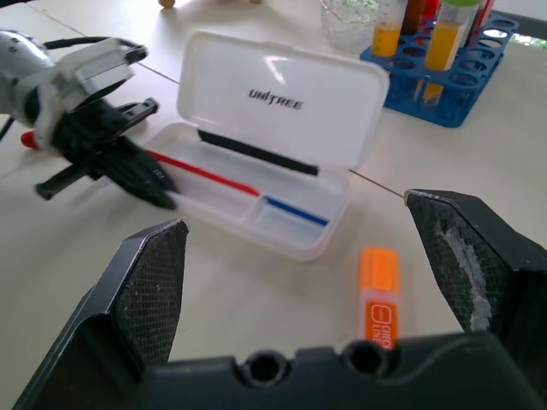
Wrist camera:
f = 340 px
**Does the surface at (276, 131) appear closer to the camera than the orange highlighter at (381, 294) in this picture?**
No

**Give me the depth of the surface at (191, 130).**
360 millimetres

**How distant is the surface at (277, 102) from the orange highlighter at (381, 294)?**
187 millimetres

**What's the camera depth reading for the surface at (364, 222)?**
286 millimetres

